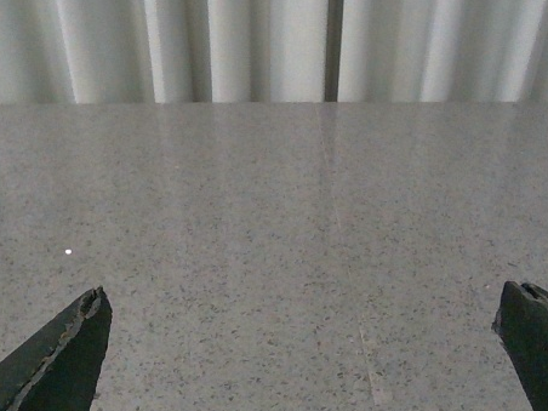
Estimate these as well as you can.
> What depth would a depth sensor at the camera report for pixel (x=72, y=378)?
A. 3.2 inches B. 1.9 inches
A.
> Distance from pixel (x=513, y=26) to pixel (x=365, y=73)?
A. 32.4 inches B. 8.1 inches C. 16.1 inches
B.
> Checking: how far is pixel (x=449, y=210) from pixel (x=46, y=153)?
A. 17.0 inches B. 9.5 inches
A.
